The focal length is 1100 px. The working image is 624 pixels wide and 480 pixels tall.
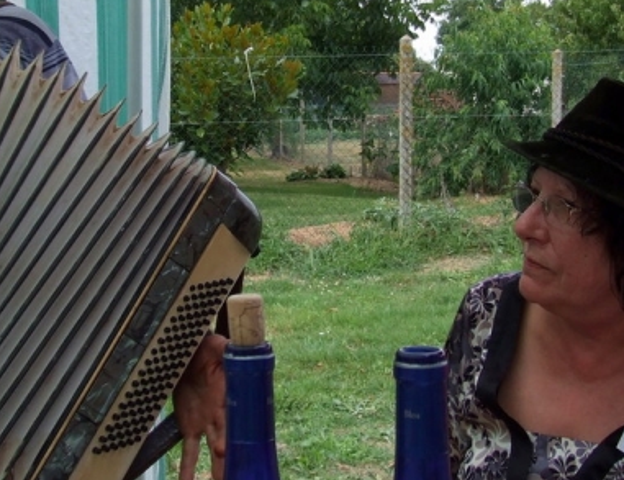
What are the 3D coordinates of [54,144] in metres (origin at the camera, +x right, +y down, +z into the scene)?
(-0.36, -0.13, 1.52)

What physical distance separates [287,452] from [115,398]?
2.81m

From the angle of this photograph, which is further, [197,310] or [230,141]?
[230,141]

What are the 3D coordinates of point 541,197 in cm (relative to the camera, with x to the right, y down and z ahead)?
(35, -7, 173)

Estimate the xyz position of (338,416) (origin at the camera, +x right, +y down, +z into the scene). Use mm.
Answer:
(104, 723, 4564)

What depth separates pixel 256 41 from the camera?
9026mm

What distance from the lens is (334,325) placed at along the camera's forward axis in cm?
590

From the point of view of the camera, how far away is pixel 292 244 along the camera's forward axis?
25.2 feet

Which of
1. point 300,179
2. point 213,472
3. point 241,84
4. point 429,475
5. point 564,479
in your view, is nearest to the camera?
point 429,475

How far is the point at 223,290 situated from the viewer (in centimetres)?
147

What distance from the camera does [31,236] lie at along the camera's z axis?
151cm

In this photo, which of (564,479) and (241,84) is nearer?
(564,479)

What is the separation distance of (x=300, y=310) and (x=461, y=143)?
401 centimetres

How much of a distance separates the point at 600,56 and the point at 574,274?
10.5 metres

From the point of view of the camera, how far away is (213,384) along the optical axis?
4.90 ft

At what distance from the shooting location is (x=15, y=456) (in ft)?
4.76

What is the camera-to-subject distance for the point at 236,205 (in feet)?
4.82

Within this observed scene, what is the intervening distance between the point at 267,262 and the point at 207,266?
600cm

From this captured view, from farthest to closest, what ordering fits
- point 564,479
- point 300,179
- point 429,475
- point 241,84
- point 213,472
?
point 300,179, point 241,84, point 564,479, point 213,472, point 429,475

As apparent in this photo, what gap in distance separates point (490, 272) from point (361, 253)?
1.03m

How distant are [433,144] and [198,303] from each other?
333 inches

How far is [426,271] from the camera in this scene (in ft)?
23.6

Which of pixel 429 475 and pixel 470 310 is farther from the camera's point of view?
pixel 470 310
